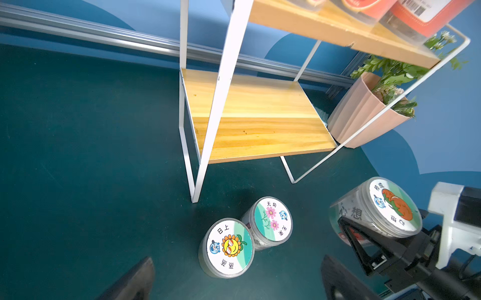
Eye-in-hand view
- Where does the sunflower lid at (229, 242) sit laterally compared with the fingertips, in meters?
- 0.013 m to the left
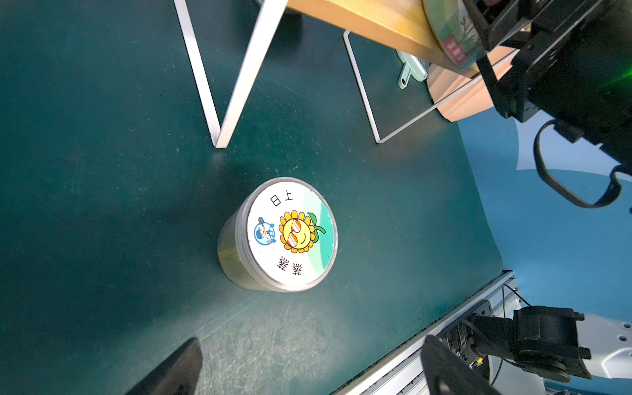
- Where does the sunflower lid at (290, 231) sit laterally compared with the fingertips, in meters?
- 0.016 m to the left
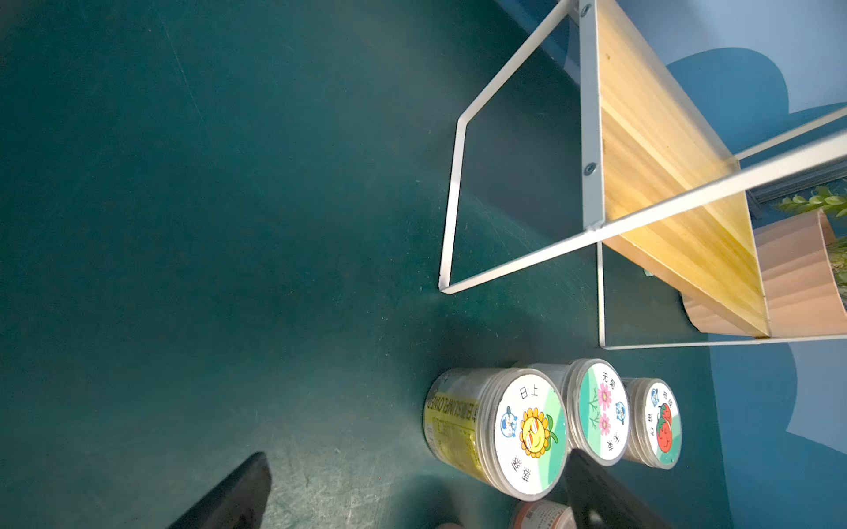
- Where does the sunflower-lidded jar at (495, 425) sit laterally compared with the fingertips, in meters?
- 0.049 m to the right
